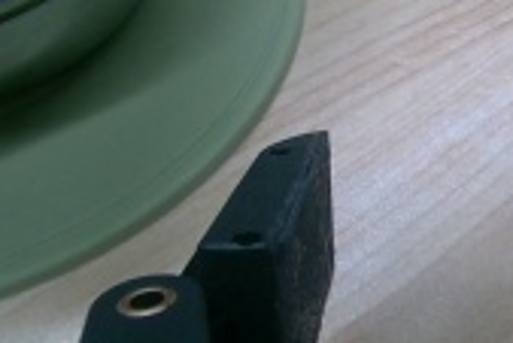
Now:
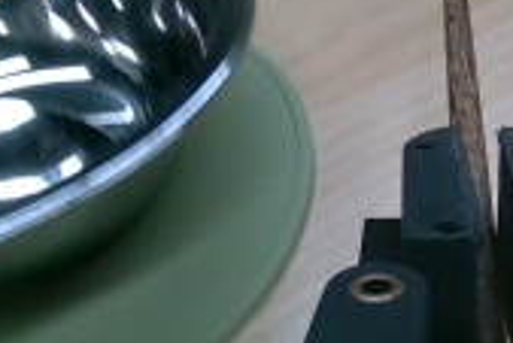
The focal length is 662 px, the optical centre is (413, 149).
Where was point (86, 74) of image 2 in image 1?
out of view
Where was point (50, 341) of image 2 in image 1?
[13, 170]
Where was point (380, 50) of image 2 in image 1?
out of view
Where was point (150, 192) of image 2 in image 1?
[119, 16]
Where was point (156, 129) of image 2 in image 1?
out of view
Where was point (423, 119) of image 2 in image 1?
out of view
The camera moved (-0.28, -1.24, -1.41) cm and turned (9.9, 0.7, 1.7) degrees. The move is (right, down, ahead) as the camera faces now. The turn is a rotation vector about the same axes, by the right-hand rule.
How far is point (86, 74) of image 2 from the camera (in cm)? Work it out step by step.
Same point in image 1: out of view, so can't triangulate
Depth by eye ~ 17.9 cm
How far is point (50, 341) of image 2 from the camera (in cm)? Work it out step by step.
Same point in image 1: (13, 170)
Lens distortion: small
Without the rotation = (13, 170) rotated by (-9.9, -0.7, -1.7) degrees = (-5, 299)
Shift in x = -5 - 50 = -55 px
Pixels from centre = -5 - 413 = -418 px
Depth = (focal length * move right - pixels from centre * move ahead) / shift = (662 * (-0.28) - (-418) * (-1.41)) / (-55) = (-185.36 - 589.38) / (-55) = -774.74 / (-55) = 14.1 cm
